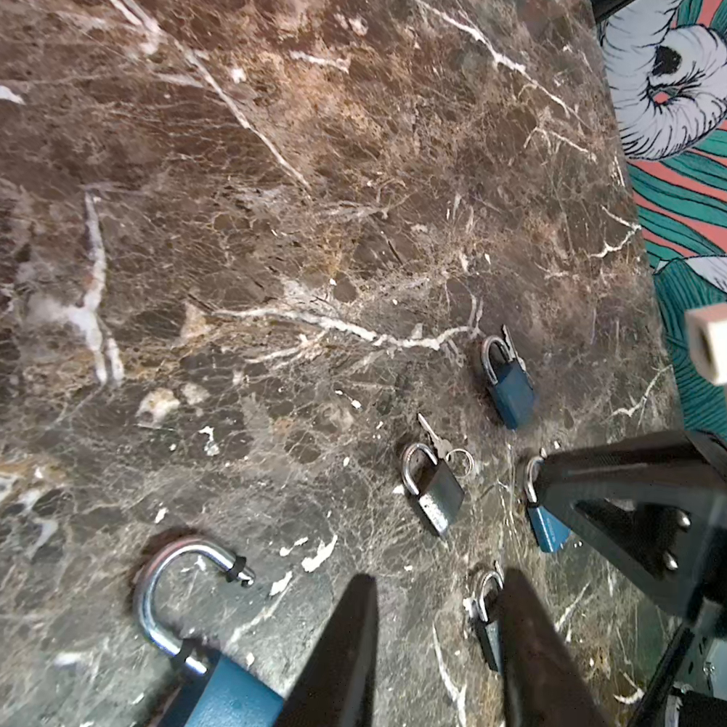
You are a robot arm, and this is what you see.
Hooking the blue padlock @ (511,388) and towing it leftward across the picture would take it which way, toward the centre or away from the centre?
toward the centre
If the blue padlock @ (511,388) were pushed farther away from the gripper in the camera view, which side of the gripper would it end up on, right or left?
right
